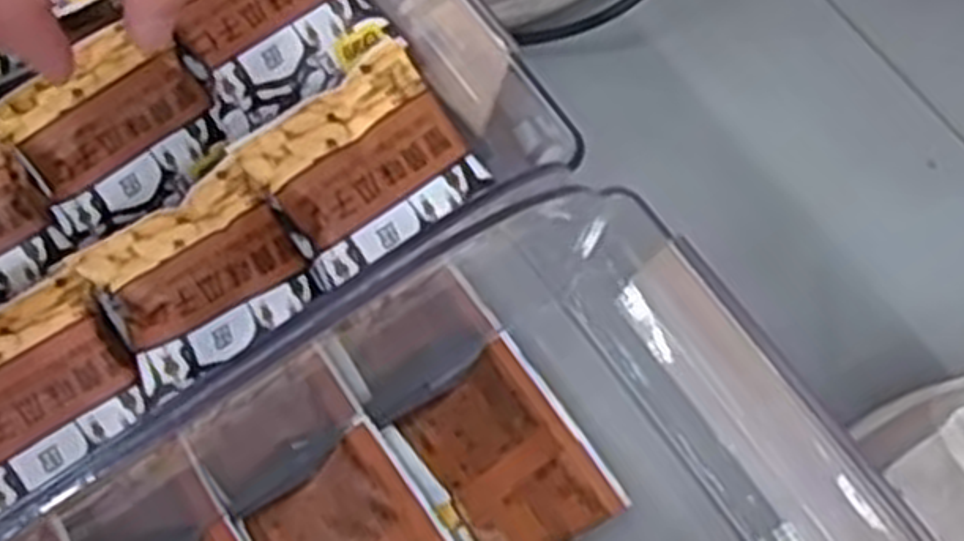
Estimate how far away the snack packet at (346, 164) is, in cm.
37.9
